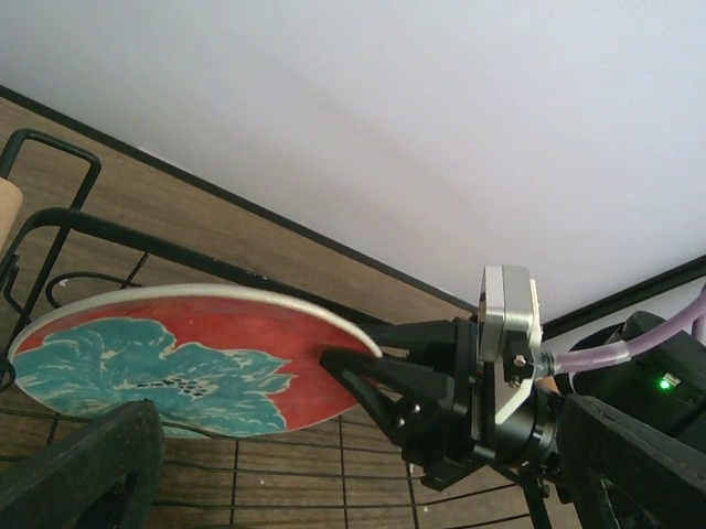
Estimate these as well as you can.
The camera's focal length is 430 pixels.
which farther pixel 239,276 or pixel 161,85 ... Pixel 161,85
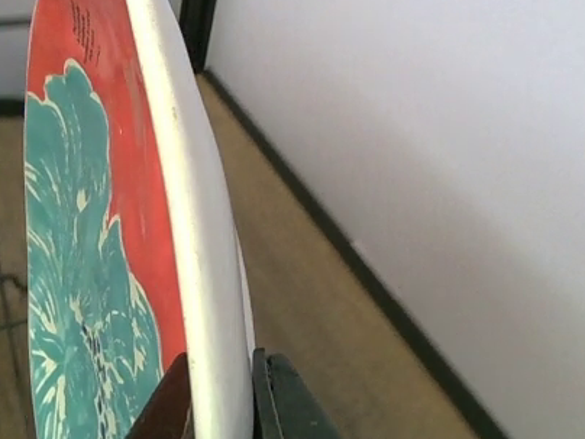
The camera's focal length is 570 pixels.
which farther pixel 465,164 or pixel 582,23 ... Pixel 465,164
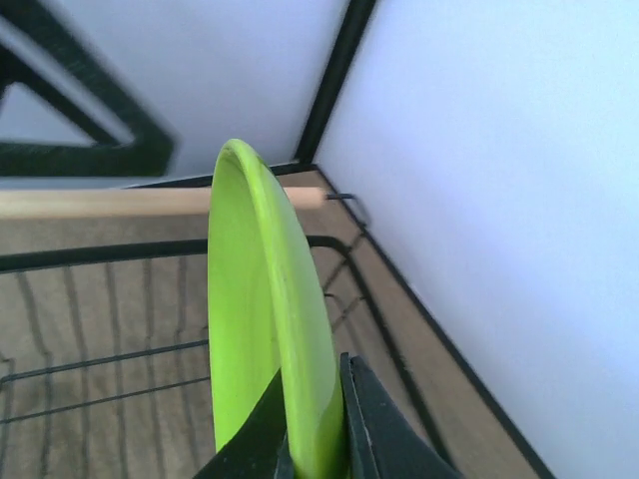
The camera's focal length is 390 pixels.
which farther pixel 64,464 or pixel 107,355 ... Pixel 107,355
